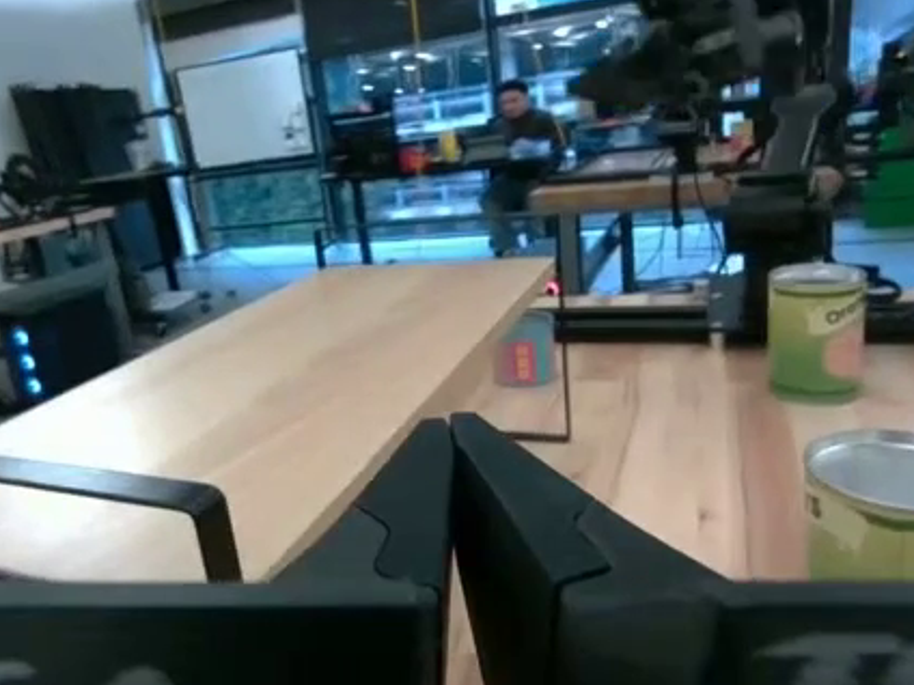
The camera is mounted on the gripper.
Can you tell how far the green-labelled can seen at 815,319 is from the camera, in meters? 0.536 meters, roughly.
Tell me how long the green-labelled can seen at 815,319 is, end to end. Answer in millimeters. Maybe 111 millimeters.
